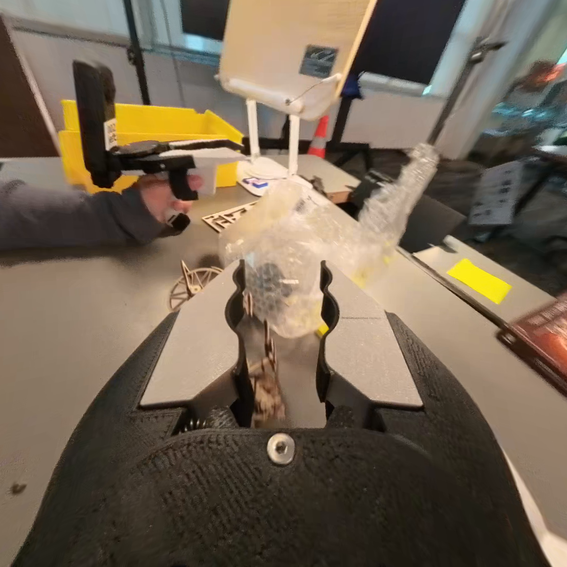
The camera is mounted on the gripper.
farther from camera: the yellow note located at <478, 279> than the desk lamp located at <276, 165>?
No.
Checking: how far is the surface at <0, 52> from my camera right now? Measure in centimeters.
159.6 centimeters.
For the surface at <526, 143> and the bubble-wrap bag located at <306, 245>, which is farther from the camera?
The surface at <526, 143>.
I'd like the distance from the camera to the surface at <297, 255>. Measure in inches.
9.6 inches.
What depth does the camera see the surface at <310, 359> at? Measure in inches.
9.8 inches.
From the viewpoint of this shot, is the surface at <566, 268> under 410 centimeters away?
Yes.
